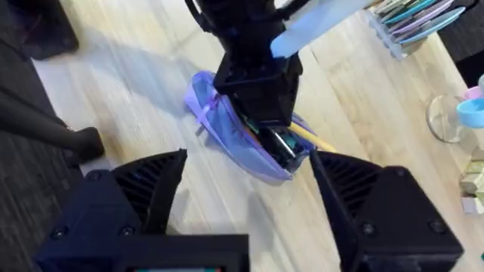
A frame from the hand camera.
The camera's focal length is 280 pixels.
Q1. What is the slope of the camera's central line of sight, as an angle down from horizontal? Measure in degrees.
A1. 74

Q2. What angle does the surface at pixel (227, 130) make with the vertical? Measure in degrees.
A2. 19

